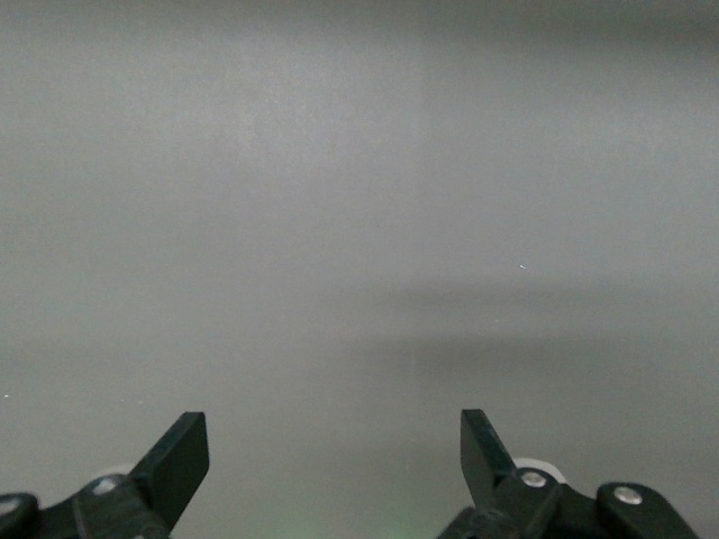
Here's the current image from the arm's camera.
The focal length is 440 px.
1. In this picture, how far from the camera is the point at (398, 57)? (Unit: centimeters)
The camera is 51.0 centimetres from the point at (398, 57).
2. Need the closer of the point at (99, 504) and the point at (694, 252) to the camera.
The point at (99, 504) is nearer the lens.
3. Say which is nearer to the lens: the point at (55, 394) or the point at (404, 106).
I'd say the point at (404, 106).
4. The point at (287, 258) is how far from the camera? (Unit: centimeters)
Maybe 56.0 centimetres.
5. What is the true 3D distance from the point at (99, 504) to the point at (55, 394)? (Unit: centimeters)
roughly 63.6 centimetres
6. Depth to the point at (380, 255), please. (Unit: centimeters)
55.8 centimetres, roughly.
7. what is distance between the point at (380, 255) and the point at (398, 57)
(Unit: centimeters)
23.7 centimetres
